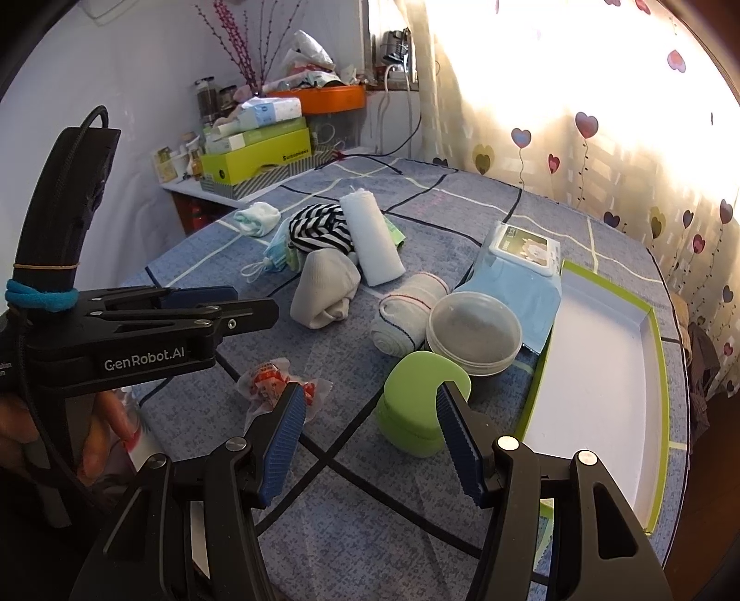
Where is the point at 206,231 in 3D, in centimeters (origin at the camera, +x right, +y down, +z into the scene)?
(-28.6, -14.4, 42.5)

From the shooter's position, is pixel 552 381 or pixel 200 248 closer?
pixel 552 381

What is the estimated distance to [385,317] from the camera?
221mm

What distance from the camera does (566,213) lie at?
0.46m

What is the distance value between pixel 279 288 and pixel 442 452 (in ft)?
0.78

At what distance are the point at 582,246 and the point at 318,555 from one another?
0.53m

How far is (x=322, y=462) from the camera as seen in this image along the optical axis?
179 mm

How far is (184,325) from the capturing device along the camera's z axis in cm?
9.2

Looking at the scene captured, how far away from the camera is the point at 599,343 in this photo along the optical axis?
23.6 cm

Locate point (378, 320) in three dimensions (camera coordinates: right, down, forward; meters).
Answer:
(0.007, 0.005, 0.225)

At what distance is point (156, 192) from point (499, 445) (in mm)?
1296

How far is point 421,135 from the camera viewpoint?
0.62 meters

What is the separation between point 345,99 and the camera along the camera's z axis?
2.043ft

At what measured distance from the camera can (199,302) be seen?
0.559ft

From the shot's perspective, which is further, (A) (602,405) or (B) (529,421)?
(A) (602,405)

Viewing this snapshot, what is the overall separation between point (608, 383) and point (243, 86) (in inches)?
49.23

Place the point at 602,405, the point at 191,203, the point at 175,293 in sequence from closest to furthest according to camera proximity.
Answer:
the point at 175,293 < the point at 602,405 < the point at 191,203
